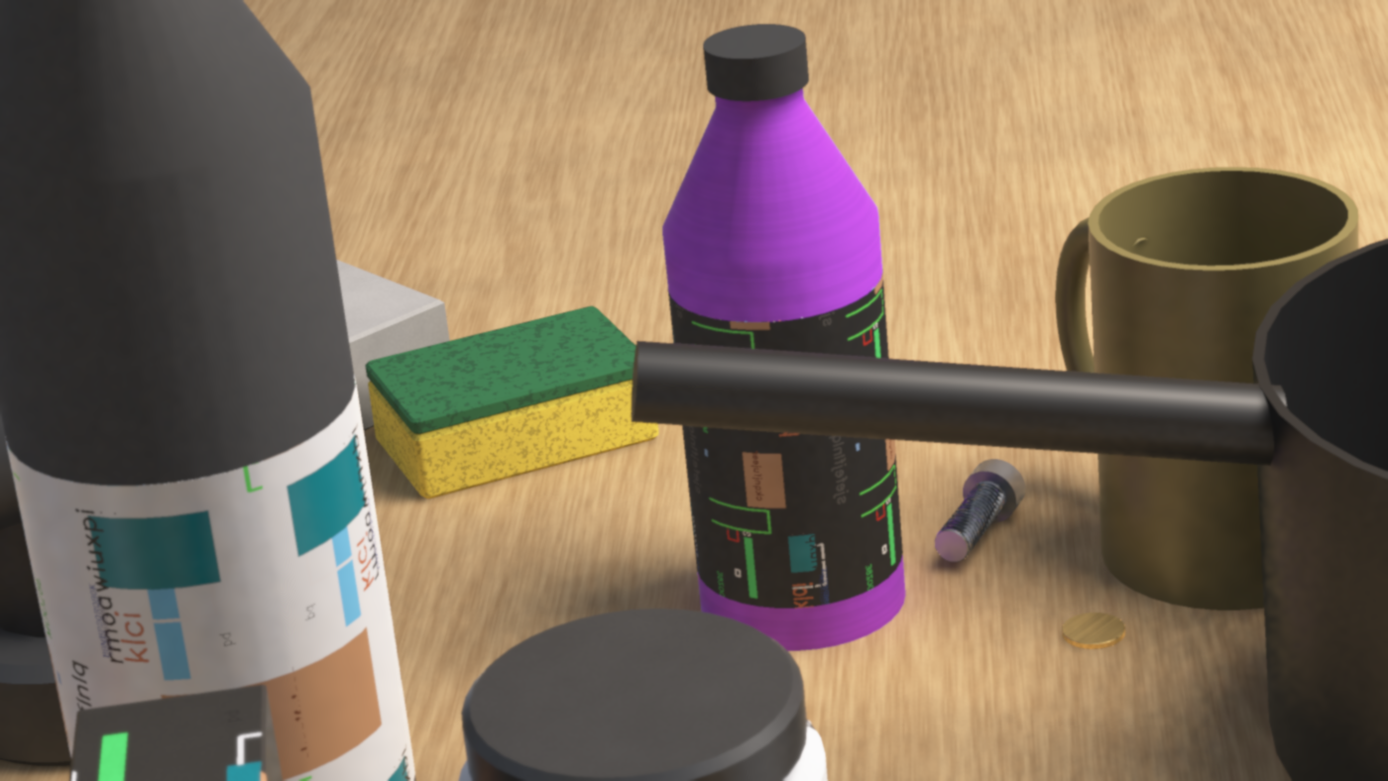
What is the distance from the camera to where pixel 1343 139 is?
129.5cm

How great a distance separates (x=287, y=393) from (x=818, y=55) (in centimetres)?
72.8

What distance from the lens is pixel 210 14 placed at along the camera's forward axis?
73.1 centimetres

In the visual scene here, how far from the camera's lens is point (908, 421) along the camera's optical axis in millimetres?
821

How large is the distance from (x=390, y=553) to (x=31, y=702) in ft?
0.509

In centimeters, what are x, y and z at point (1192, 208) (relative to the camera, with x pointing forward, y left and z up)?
(98.2, -15.6, 5.7)

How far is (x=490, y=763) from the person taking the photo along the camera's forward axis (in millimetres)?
636

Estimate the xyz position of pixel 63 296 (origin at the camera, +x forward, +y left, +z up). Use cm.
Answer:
(73.0, 14.7, 2.2)

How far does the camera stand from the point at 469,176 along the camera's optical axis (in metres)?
1.348

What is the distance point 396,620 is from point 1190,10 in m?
0.616

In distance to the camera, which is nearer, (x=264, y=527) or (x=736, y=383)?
(x=264, y=527)

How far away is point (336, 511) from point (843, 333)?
199 millimetres

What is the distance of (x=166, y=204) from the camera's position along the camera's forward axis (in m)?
0.721

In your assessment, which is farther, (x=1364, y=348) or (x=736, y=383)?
(x=1364, y=348)

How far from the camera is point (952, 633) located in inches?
37.74

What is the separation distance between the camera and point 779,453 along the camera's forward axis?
3.047ft

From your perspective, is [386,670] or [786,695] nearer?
[786,695]
